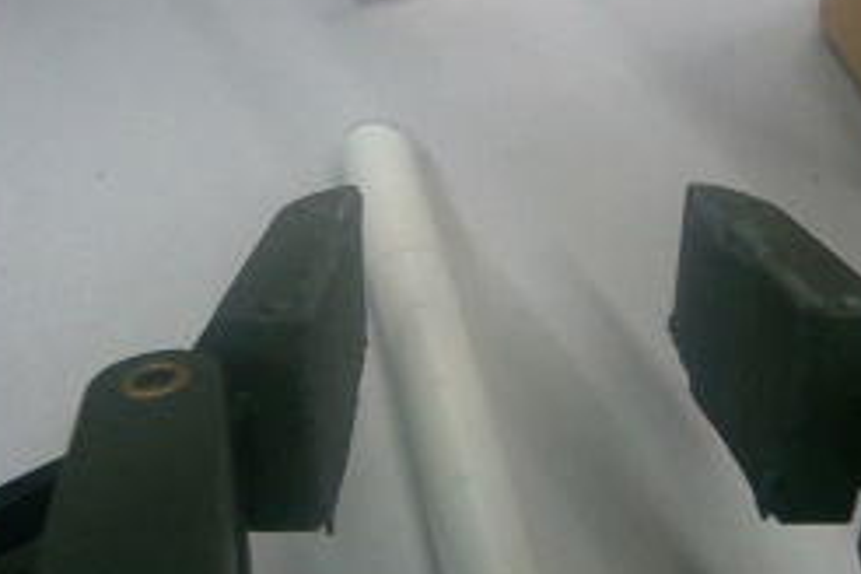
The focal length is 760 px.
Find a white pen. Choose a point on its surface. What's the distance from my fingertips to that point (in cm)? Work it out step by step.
Where the fingertips would meet: at (528, 296), depth: about 11.2 cm
White pen: at (435, 358), depth: about 11.7 cm
Forward = object depth - fingertip depth = 11.7 - 11.2 = 0.5 cm
Right of the fingertips: about -1.4 cm
Down from the fingertips: about 1.0 cm
Distance = sqrt(forward^2 + right^2 + down^2) = sqrt(0.5^2 + (-1.4)^2 + 1.0^2) = 1.8 cm
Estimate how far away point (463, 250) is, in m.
0.130
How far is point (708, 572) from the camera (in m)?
0.102
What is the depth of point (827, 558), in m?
0.103
